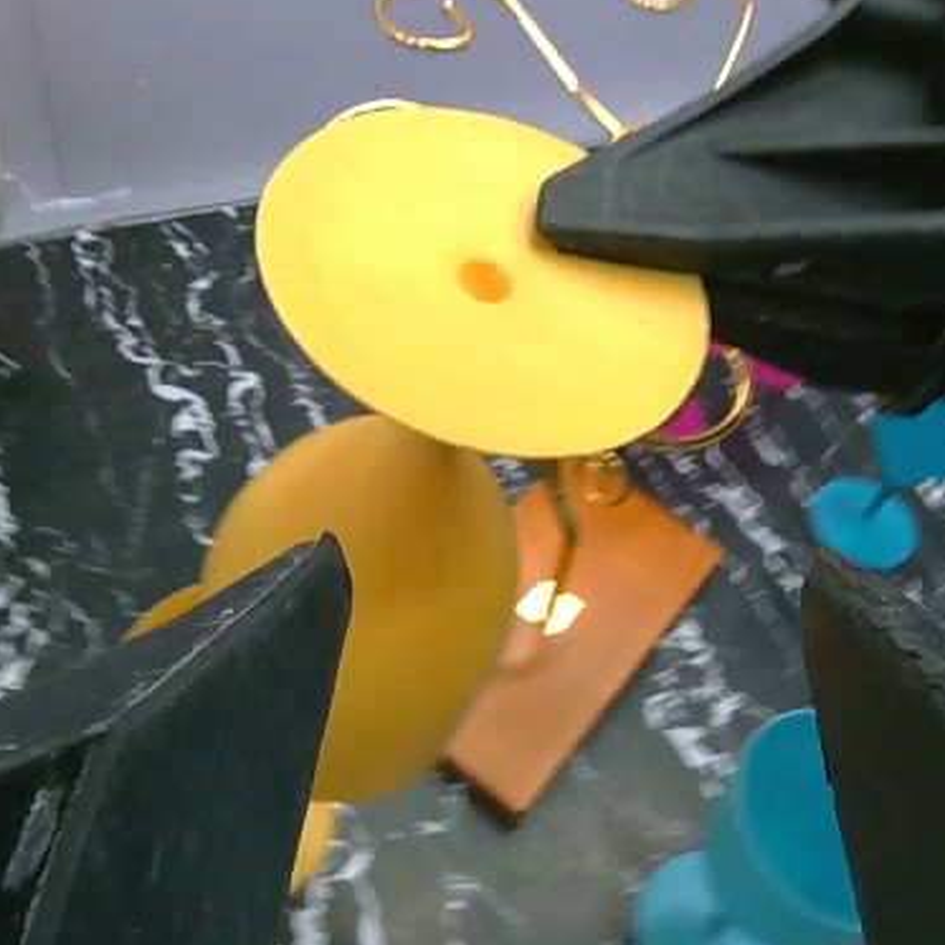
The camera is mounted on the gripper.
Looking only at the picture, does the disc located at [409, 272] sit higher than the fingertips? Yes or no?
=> yes
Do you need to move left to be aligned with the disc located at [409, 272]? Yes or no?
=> yes
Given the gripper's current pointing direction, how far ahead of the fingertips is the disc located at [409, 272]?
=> around 3.6 centimeters
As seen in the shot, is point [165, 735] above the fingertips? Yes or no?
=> no
